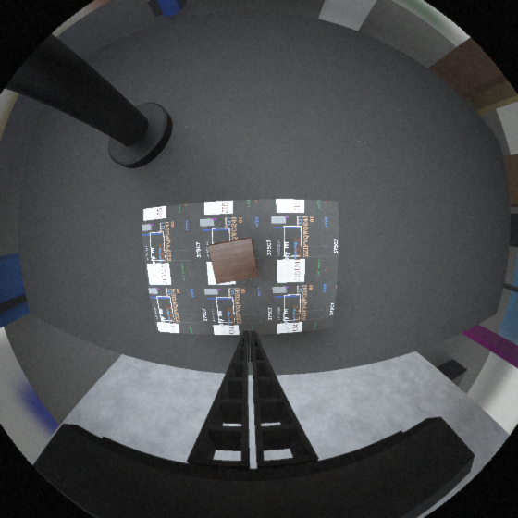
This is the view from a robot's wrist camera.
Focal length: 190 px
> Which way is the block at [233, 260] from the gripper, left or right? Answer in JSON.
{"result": "left"}
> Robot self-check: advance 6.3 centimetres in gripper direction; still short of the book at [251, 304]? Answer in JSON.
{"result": false}
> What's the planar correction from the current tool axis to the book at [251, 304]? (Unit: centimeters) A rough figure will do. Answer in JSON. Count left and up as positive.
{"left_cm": 0, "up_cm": 1}
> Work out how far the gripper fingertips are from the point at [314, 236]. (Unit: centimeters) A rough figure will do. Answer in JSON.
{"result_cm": 11}
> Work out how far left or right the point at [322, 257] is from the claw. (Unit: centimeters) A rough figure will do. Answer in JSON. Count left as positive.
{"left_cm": -7}
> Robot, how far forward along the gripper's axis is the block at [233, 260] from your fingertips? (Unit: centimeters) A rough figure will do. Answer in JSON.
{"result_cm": 2}
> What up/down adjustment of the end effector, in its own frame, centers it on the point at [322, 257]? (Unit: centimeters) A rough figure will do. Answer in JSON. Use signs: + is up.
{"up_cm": 6}
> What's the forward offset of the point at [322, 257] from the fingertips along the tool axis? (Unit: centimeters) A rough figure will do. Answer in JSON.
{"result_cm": 4}
